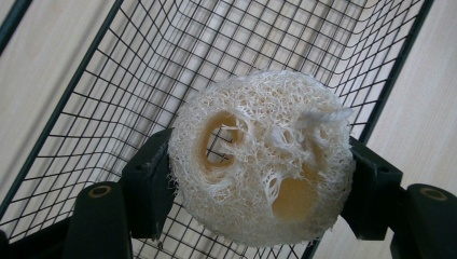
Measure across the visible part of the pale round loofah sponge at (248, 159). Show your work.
True size ≈ 5.8 cm
Edge pixels: (172, 166), (349, 152)
Size in the image = √((349 - 172)² + (166 - 152)²) = 178 px
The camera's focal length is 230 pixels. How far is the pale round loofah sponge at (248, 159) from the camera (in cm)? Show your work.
Depth = focal length × true size / size in the image = 230 × 5.8 / 178 = 7.5 cm
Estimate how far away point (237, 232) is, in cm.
7.7
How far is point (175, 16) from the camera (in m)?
0.197
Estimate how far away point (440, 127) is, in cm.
20.1
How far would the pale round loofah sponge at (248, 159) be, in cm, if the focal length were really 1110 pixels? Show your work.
Depth = focal length × true size / size in the image = 1110 × 5.8 / 178 = 36.2 cm
